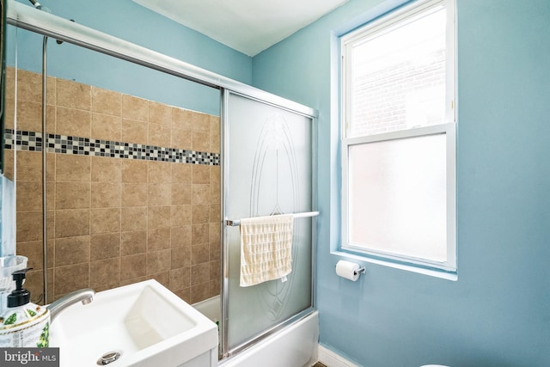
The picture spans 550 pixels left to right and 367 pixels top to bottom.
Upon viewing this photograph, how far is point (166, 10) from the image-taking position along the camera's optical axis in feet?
5.83

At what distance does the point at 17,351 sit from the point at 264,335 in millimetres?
1180

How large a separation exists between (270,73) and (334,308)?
203 cm

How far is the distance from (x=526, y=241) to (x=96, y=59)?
259cm

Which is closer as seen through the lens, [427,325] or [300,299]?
[427,325]

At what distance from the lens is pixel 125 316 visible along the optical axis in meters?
1.01

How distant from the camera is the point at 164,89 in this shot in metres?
1.91

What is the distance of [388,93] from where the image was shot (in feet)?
4.99

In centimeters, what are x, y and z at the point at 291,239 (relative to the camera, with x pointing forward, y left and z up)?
(153, -11, -36)

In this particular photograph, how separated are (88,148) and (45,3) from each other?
866 millimetres

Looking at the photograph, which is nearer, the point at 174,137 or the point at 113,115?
the point at 113,115

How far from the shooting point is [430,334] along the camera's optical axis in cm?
125

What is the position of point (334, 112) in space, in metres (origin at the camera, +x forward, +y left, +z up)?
(1.72, -0.44, 0.52)

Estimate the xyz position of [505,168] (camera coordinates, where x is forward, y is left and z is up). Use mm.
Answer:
(1063, -1043, 66)

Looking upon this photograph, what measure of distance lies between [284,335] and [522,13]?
2.04 meters

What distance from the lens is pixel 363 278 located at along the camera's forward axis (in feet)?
4.93

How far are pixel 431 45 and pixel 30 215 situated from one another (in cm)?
252

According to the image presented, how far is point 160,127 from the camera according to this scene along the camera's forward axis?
6.28ft

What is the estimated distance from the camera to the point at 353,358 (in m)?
1.54

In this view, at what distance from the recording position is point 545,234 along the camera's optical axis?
38.3 inches

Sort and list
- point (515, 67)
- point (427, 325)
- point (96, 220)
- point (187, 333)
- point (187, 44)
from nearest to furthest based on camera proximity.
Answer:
point (187, 333)
point (515, 67)
point (427, 325)
point (96, 220)
point (187, 44)

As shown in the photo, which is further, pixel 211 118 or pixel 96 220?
pixel 211 118

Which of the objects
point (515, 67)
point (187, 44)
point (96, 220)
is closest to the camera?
point (515, 67)
